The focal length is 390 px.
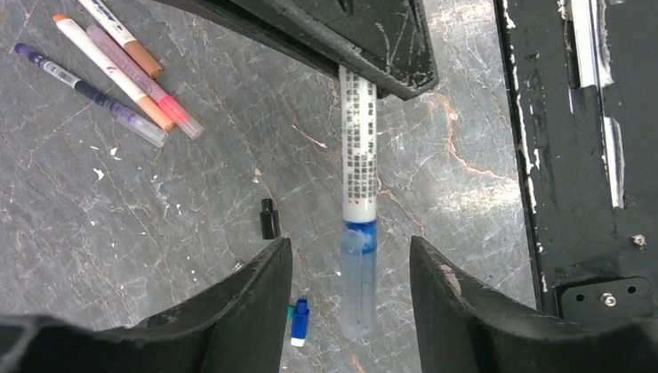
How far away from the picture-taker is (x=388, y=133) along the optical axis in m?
0.308

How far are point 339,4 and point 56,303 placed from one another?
1.352ft

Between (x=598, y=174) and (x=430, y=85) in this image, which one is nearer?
(x=430, y=85)

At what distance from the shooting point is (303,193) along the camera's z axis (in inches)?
12.80

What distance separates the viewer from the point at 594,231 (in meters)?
0.293

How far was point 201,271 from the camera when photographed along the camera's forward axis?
13.77 inches

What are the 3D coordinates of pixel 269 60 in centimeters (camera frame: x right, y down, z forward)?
(-4.7, -10.0, 31.3)

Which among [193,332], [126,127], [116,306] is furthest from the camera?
[116,306]

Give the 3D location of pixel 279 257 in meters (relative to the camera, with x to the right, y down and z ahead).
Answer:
(-0.016, 0.023, 0.125)

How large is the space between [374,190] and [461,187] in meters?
0.207

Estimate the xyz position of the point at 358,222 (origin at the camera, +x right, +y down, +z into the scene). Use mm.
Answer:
(9, 11, 121)

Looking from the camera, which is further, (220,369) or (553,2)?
(553,2)

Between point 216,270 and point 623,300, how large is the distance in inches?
13.59

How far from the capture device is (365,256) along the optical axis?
0.124 metres

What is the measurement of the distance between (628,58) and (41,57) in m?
0.462

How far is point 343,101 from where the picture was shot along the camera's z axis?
0.116 m

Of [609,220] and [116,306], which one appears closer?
[609,220]

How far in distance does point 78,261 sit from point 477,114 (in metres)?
0.376

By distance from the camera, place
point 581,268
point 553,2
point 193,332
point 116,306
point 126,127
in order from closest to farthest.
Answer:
point 193,332 → point 553,2 → point 581,268 → point 126,127 → point 116,306

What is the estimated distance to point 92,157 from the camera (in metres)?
0.348

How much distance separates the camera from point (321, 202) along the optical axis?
0.324 meters

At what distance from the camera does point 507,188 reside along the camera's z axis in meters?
0.300

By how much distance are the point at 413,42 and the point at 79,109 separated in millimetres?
332
